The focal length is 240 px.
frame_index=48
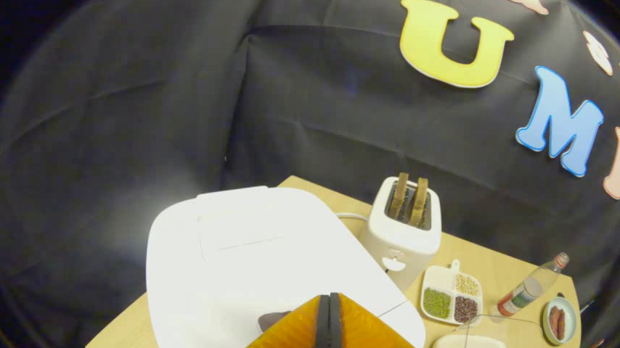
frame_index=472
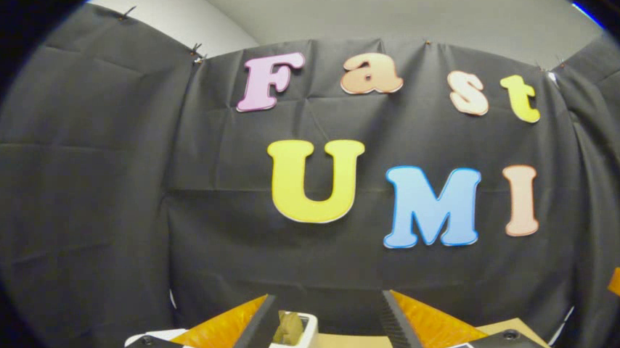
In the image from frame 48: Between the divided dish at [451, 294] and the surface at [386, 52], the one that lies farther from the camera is the surface at [386, 52].
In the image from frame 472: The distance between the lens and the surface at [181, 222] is 88 centimeters.
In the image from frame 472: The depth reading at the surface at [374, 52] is 87 centimeters.
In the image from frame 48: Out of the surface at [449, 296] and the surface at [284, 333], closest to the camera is the surface at [284, 333].
